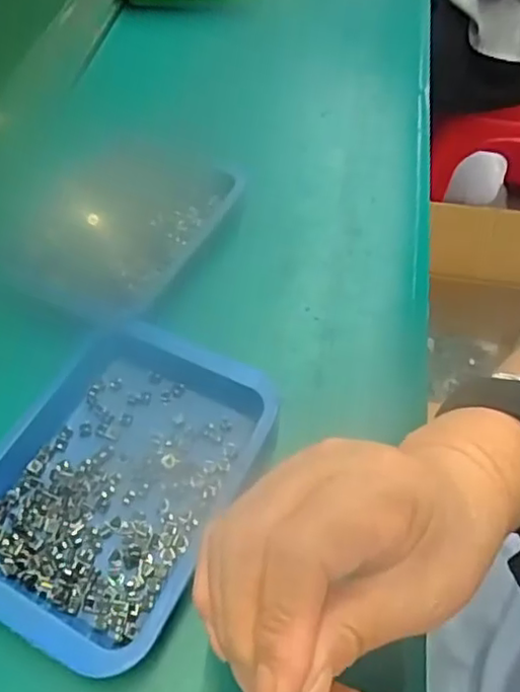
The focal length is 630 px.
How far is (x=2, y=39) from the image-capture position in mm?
752

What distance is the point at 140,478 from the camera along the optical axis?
0.327 m

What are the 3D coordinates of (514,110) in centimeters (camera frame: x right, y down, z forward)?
(42.7, -39.6, 105.4)

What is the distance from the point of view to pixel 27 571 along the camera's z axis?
0.984 feet

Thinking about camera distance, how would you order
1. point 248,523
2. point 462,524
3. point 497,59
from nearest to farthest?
point 248,523
point 462,524
point 497,59

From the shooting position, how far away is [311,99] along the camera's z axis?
1.691 feet

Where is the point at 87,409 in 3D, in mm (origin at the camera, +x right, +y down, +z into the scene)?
(-96, 35, 352)

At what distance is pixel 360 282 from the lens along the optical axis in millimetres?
406

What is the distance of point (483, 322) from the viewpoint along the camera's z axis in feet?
3.899

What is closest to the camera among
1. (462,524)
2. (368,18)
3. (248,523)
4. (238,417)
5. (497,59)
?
(248,523)

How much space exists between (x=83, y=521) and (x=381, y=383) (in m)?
0.177

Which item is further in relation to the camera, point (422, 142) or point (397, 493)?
point (422, 142)

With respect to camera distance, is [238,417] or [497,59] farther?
[497,59]

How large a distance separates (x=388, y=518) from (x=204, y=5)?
546mm

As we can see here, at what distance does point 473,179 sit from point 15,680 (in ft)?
4.996

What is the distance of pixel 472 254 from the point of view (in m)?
1.090

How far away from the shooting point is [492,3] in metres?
0.942

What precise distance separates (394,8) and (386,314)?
14.94 inches

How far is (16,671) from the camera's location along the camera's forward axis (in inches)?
11.49

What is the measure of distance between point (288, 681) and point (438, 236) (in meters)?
0.978

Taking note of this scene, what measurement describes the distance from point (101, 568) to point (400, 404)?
17.8 cm

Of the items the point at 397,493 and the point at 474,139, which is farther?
the point at 474,139

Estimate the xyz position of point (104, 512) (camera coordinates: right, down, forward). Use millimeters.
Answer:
(-76, 81, 317)
